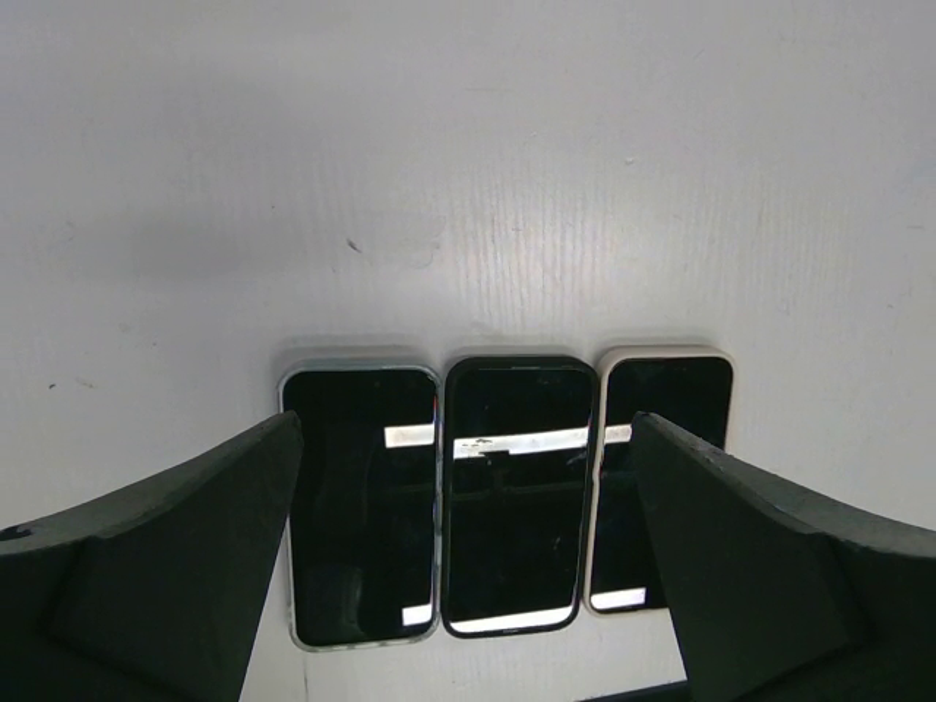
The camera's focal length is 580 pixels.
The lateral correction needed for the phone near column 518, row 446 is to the right.
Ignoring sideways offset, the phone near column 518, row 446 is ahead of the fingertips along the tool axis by 0.063m.
